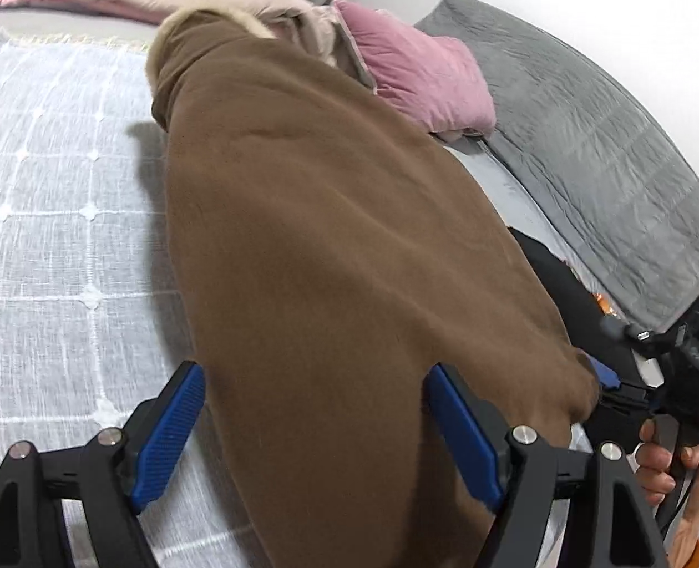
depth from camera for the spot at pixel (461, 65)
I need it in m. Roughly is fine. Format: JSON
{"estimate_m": 0.87}
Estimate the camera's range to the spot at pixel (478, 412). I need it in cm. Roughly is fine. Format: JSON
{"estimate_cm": 9}
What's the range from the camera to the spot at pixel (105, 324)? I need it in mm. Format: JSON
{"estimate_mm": 146}
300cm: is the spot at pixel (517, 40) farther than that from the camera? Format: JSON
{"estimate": false}
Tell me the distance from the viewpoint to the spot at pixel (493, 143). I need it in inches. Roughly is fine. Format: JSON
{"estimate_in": 47}
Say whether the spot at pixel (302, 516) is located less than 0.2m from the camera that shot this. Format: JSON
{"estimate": true}
